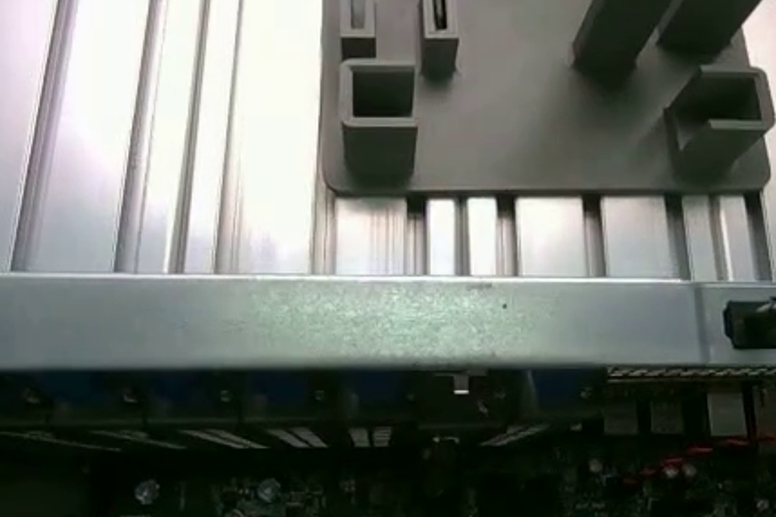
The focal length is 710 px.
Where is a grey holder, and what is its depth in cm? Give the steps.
Pixel: (720, 114)
Endpoints: (673, 159), (760, 72)
Size in pixels = √((760 - 673)² + (159 - 72)²) = 123 px
Physical size ≈ 5.2 cm
Depth = focal length · physical size / size in pixels = 710 · 5.2 / 123 = 30.0 cm
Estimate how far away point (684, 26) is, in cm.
34.1
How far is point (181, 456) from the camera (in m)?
0.254
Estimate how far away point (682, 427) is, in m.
0.267
